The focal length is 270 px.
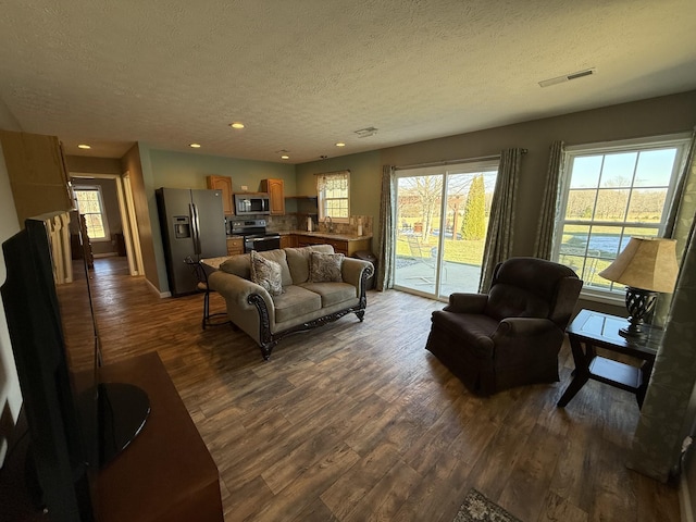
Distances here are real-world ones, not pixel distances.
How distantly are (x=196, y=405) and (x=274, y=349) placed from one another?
916 mm

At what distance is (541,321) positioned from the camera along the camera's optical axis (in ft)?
7.33

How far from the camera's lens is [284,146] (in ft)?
14.4

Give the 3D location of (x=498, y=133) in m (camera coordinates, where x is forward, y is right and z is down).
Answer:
(3.47, 1.91, -1.62)

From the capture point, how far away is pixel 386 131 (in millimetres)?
3605

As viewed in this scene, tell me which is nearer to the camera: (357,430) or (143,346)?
(357,430)

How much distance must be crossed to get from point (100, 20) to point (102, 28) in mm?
84

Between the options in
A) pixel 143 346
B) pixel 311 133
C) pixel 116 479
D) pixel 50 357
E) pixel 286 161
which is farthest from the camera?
pixel 286 161

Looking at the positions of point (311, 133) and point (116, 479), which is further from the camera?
point (311, 133)

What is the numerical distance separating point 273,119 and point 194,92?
872 mm

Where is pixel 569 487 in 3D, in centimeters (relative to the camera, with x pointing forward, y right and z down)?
(151, 122, 125)

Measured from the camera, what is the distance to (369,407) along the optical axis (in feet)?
6.95

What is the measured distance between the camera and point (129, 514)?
760mm

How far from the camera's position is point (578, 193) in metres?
3.05

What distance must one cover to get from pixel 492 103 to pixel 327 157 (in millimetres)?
3436

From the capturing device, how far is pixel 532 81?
2.16 meters

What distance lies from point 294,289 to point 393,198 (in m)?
2.45

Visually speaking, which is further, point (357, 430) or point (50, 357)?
point (357, 430)

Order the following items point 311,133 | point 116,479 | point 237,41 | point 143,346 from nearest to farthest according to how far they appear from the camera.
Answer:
point 116,479
point 237,41
point 143,346
point 311,133

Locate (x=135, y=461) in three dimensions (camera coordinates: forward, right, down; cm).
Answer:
(90, -70, 66)

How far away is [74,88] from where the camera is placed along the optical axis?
2.17 meters

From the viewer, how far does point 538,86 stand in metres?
2.27

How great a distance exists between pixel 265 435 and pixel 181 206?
388 centimetres
